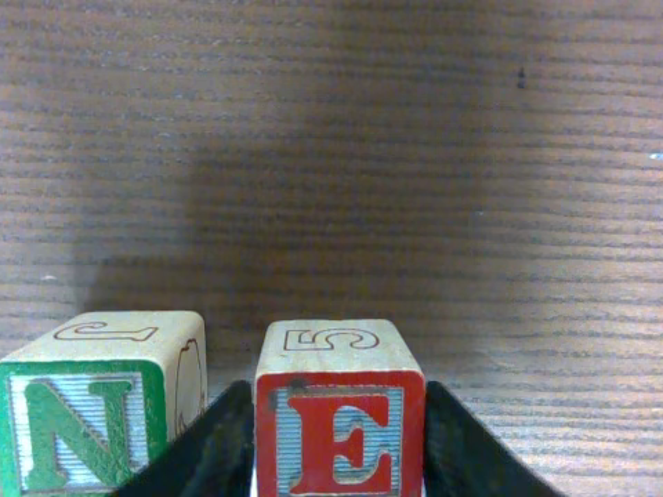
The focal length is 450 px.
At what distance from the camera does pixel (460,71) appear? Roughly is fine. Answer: around 101 millimeters
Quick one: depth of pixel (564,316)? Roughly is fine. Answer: around 110 millimeters
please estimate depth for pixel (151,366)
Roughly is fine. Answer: around 76 millimeters
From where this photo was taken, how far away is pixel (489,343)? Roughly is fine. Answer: around 110 millimeters
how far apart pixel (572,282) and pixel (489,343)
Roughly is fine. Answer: around 25 millimeters
